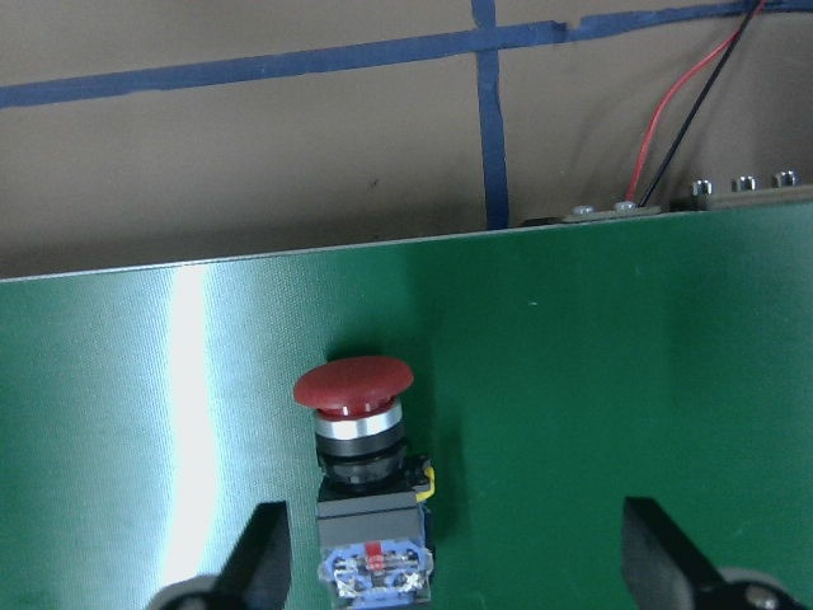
**The length of the red button located at (x=348, y=388) is what? Use a full sentence.**
Along its longest axis, the red button located at (x=348, y=388) measures 1.5 inches.

**The red button located at (x=348, y=388) — depth? Use a full sentence.**
The depth at the red button located at (x=348, y=388) is 7.2 inches.

